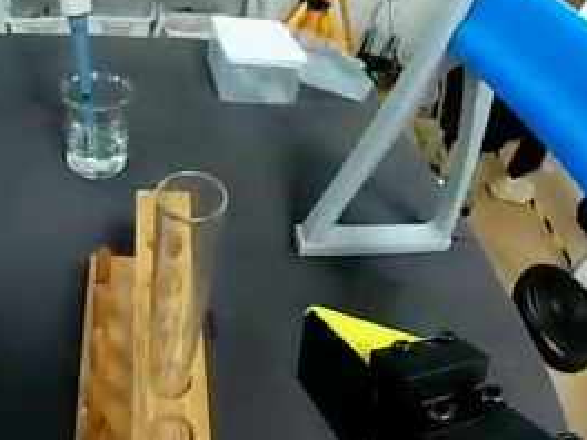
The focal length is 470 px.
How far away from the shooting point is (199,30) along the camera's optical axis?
195.3 cm

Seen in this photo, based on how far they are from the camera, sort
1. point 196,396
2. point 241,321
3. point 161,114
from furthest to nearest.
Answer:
1. point 161,114
2. point 241,321
3. point 196,396

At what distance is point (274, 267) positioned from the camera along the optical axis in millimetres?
394

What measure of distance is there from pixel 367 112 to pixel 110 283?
0.438 meters

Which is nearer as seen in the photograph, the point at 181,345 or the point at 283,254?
the point at 181,345

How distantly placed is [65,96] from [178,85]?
8.71 inches

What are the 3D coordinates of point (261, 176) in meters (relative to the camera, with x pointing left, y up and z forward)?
(0.033, 0.044, 0.476)

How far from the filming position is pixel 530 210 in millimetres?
2076

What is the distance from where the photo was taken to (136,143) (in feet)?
1.524

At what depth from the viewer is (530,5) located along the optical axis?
0.235 meters

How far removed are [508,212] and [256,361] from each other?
1.977 meters

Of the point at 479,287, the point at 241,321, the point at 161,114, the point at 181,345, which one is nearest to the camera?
the point at 181,345

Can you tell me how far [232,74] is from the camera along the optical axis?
53.9cm

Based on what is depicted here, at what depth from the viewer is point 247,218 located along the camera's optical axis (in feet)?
1.402

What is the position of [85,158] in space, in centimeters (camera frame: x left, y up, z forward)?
(18.7, 5.4, 39.2)

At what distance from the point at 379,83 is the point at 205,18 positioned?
3.560ft

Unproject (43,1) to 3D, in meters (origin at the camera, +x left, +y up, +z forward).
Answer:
(1.065, 0.969, 1.687)

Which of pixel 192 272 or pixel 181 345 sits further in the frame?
pixel 181 345

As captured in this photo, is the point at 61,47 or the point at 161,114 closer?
the point at 161,114

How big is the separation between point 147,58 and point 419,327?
19.29 inches

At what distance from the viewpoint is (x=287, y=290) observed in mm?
381

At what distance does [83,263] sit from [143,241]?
0.351 feet

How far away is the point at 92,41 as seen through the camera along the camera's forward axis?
24.00 inches
